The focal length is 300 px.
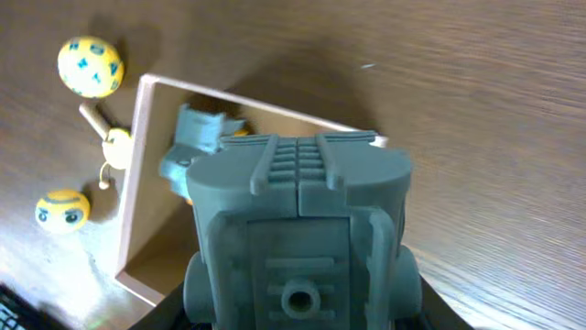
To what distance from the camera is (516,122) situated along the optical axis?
233mm

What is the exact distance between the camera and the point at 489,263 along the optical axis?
0.810 feet

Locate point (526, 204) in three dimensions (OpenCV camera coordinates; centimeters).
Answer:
(18.8, 3.3, 23.5)

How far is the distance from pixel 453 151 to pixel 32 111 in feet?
1.90

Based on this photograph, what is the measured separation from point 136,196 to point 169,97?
9.2cm

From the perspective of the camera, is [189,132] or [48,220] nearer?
[189,132]

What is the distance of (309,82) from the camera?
11.52 inches

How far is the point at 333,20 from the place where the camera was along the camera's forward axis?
11.03 inches

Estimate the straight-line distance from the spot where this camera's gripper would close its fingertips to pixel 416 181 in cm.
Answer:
20.3

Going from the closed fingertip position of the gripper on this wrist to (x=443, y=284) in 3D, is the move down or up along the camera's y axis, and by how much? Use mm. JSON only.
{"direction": "down", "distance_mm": 72}

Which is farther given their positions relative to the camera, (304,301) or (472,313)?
(472,313)

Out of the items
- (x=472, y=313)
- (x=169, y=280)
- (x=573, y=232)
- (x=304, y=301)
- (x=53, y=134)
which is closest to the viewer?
(x=304, y=301)

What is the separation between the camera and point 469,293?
0.25 metres

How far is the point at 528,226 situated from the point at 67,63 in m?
0.48

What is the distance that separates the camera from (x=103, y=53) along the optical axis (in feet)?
1.11

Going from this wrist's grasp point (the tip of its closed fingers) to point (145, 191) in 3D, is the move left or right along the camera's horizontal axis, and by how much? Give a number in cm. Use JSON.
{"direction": "left", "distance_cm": 13.1}

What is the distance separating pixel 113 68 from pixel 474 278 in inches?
17.07

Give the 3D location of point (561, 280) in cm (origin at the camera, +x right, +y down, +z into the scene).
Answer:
(21.2, 9.1, 23.0)

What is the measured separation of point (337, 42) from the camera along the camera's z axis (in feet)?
0.92

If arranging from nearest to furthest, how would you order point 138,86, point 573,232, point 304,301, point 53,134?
point 304,301 < point 573,232 < point 138,86 < point 53,134

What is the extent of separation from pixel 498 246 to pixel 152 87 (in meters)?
0.31

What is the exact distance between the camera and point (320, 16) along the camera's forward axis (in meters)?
0.28

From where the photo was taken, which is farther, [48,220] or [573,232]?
[48,220]

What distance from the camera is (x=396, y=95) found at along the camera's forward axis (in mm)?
265

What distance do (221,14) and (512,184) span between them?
32.6 cm

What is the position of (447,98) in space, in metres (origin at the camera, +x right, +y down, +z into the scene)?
(0.133, -0.055, 0.250)

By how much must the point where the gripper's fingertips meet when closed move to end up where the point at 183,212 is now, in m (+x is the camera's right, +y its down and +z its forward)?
(-0.118, 0.018, 0.233)
